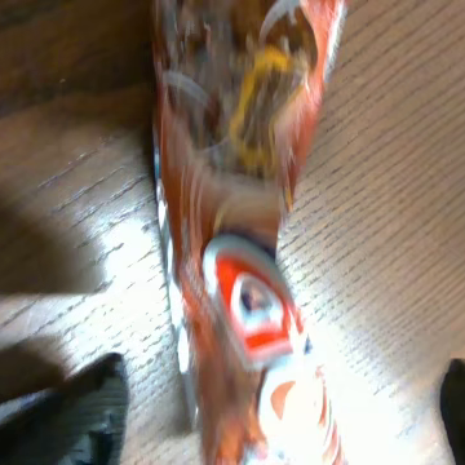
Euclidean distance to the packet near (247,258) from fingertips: 3 cm
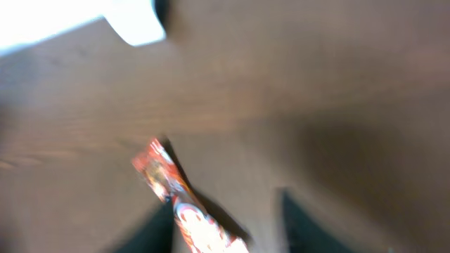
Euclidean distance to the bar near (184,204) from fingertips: 19 cm
